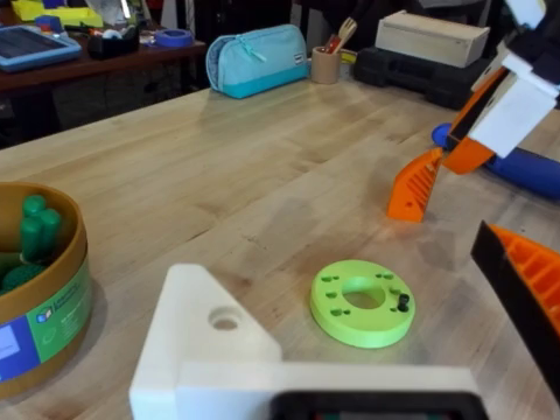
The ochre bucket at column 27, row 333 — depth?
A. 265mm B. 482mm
A
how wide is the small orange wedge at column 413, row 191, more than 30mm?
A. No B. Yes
B
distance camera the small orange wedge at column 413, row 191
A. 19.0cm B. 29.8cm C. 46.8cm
C
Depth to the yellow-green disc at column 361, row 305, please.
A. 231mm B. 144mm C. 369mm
C
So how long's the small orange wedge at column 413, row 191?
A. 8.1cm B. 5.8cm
A
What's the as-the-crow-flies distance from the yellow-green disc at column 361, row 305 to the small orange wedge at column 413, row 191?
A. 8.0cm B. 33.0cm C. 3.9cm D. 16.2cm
D
